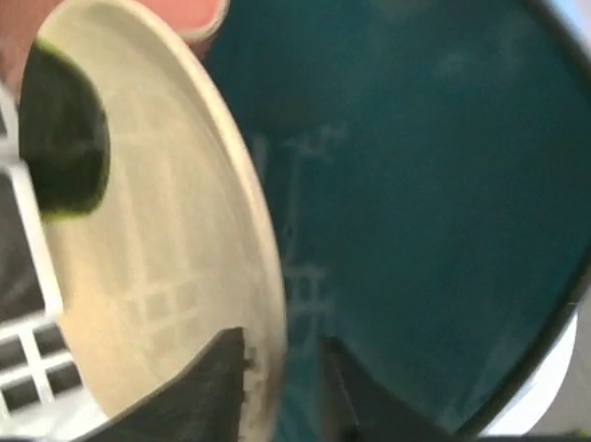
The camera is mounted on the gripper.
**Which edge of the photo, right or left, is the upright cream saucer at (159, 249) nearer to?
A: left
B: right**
A: left

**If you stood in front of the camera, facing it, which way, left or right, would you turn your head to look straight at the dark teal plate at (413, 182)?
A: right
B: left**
B: left

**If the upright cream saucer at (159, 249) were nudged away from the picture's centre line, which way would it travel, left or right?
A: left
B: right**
A: left

